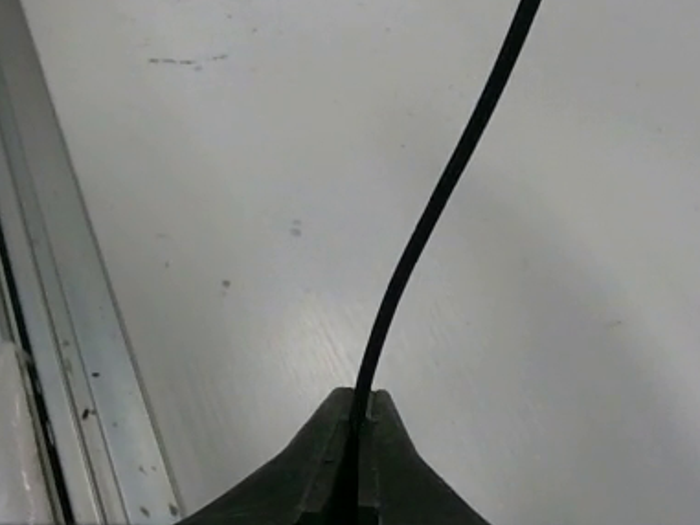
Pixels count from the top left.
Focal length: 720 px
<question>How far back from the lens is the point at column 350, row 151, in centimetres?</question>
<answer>34.5 cm</answer>
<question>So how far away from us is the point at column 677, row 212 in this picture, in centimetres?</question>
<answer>31.4 cm</answer>
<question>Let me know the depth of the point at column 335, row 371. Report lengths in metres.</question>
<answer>0.285 m</answer>
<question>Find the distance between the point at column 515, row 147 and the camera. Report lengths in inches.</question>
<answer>13.4 in</answer>
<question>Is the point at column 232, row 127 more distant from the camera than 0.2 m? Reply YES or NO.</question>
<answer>YES</answer>
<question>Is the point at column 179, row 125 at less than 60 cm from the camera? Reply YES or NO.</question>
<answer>YES</answer>
